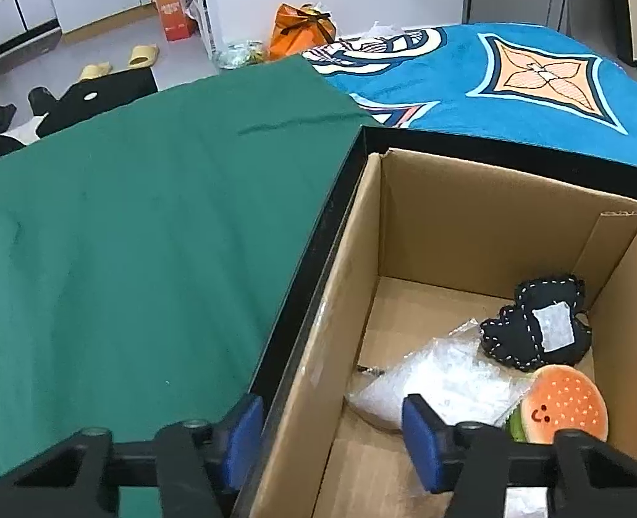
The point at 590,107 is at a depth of 41.6 cm.
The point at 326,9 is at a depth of 131.7 cm.
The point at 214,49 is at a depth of 141.7 cm.
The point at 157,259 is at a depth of 32.9 cm.
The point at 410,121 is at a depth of 41.7 cm.
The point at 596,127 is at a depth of 39.2 cm.
